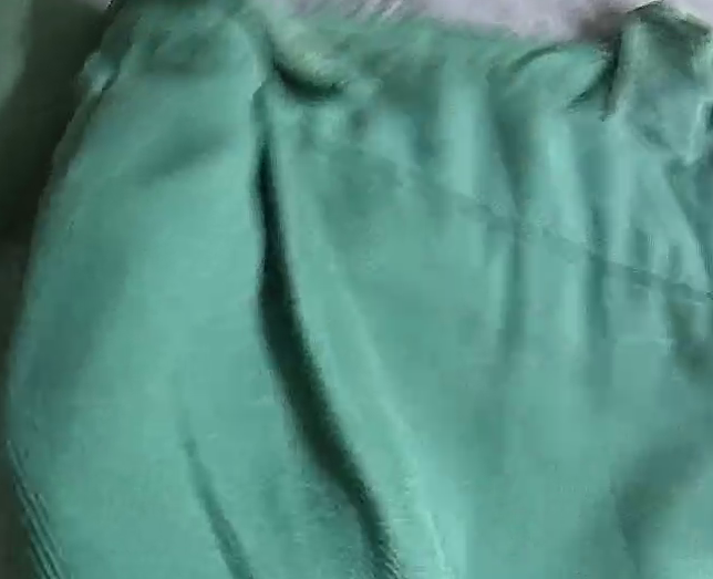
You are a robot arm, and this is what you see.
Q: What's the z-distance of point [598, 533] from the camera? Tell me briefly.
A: 16.9 cm from the camera.
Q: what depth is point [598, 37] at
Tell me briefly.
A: Estimated at 29.1 cm.
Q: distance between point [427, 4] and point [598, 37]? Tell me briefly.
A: Just about 9.8 cm.
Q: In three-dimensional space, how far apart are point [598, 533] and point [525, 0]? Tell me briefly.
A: 22.1 cm or so.
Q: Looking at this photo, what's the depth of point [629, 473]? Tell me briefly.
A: 18.0 cm, roughly.
